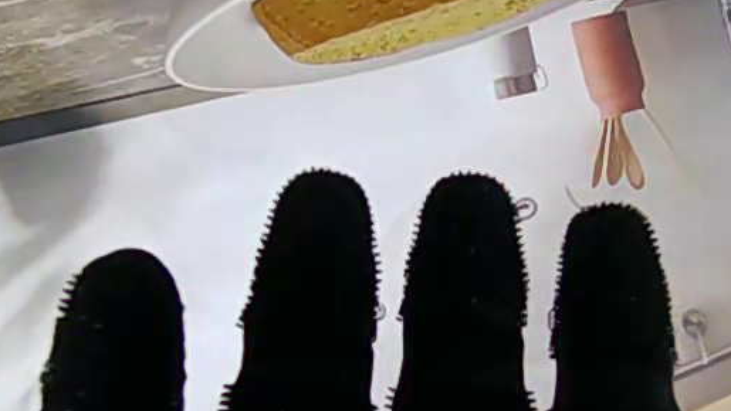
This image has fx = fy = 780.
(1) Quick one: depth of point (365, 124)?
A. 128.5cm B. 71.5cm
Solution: B
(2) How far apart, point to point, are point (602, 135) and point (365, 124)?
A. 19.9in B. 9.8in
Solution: B
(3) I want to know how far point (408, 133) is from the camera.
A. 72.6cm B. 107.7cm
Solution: A
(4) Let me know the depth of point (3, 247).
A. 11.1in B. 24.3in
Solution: B
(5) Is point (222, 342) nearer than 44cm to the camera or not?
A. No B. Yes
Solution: A
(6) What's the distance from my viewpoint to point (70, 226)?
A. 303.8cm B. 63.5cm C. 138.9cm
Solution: B
